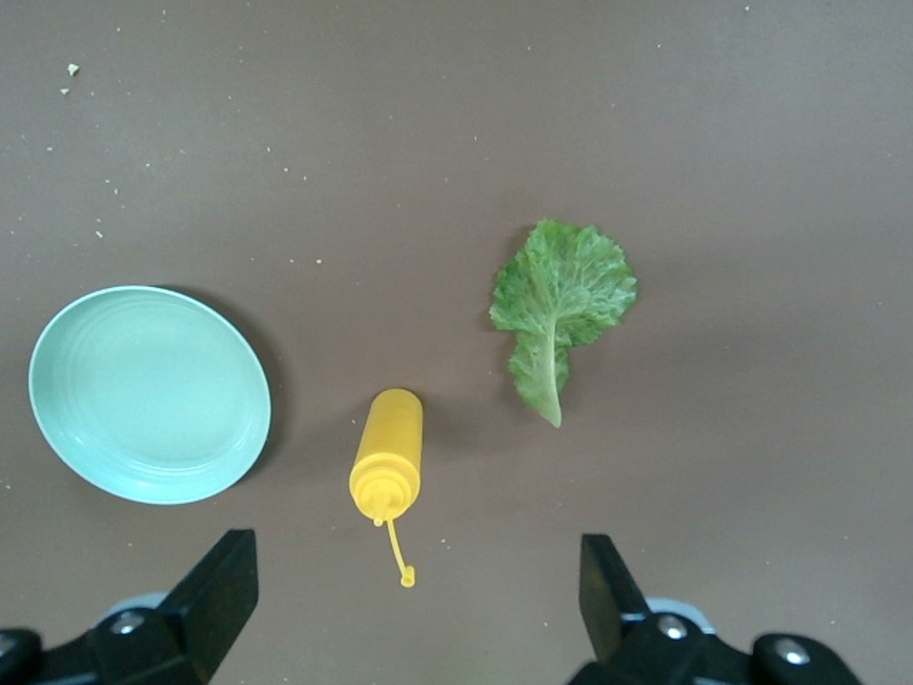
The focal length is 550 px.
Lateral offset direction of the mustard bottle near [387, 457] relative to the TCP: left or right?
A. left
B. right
A
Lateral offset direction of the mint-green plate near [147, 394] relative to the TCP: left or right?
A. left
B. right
A
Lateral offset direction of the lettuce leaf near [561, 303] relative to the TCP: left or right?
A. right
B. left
A
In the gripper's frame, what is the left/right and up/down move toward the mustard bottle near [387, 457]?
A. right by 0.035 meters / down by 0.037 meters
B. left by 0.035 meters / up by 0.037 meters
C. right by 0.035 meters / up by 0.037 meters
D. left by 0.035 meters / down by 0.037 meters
D
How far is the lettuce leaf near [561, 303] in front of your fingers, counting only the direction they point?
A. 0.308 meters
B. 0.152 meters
A
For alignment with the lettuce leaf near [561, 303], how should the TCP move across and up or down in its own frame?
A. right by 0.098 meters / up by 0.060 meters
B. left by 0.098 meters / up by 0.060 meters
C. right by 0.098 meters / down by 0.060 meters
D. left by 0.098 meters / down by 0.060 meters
A
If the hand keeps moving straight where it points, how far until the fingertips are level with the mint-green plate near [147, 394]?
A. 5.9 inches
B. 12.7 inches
B
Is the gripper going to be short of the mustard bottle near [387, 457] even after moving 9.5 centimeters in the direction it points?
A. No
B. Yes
B
